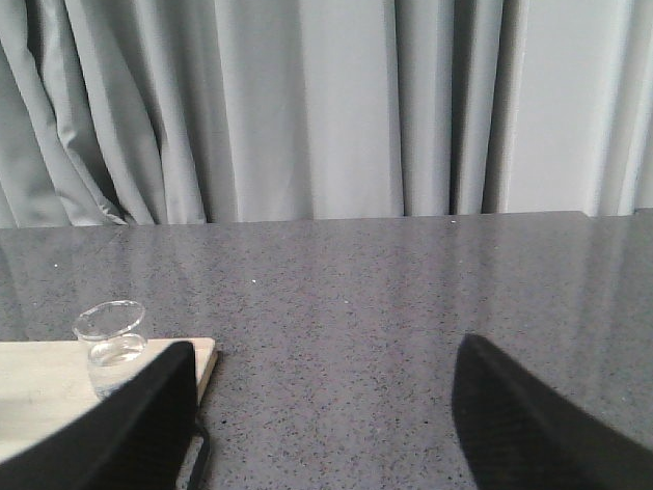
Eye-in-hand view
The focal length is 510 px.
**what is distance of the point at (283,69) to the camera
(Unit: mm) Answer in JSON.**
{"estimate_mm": 683}

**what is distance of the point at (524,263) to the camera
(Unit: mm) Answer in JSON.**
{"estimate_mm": 598}

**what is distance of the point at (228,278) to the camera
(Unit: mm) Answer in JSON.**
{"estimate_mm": 599}

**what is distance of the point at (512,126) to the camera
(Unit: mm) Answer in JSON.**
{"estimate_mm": 688}

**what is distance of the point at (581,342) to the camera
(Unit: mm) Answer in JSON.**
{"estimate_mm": 451}

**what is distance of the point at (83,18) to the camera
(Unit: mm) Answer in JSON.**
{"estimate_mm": 647}

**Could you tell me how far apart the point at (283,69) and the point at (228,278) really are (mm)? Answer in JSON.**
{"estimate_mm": 295}

